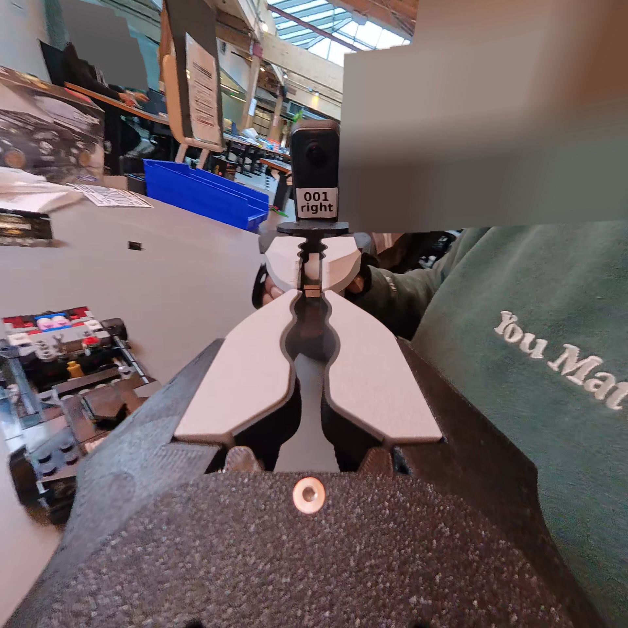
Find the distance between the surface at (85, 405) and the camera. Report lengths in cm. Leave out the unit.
14.7
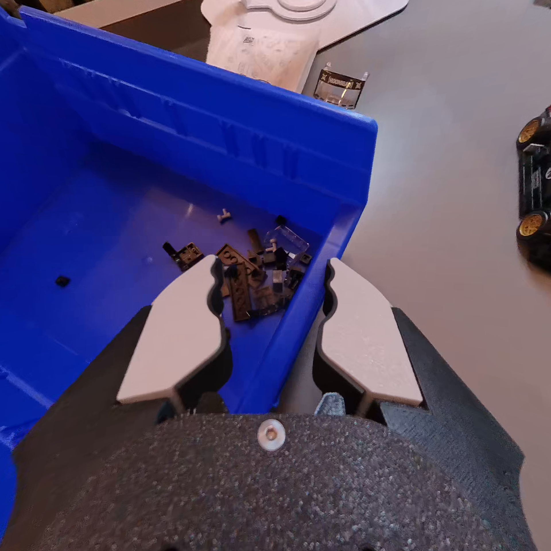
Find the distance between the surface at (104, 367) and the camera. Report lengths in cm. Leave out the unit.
6.6
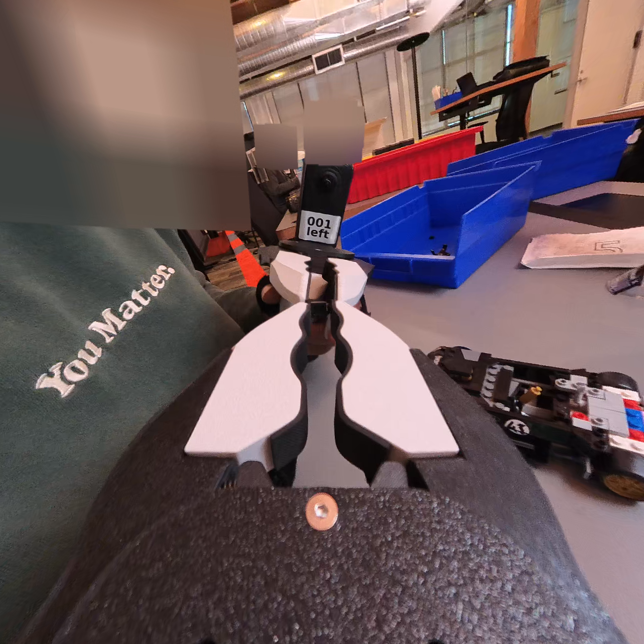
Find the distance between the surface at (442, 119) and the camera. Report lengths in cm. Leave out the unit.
335.8
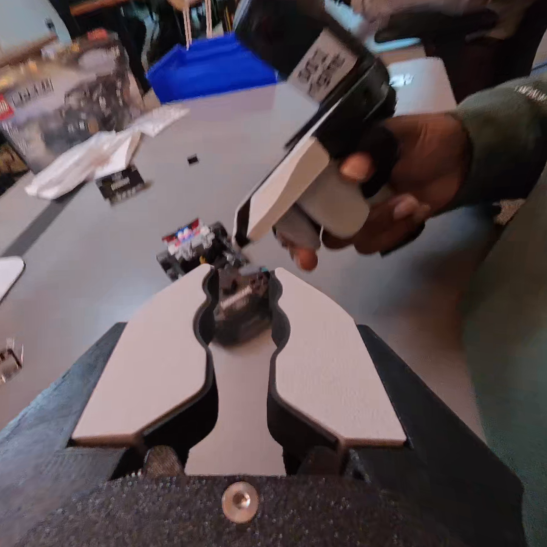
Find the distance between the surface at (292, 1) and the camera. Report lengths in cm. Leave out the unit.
19.2
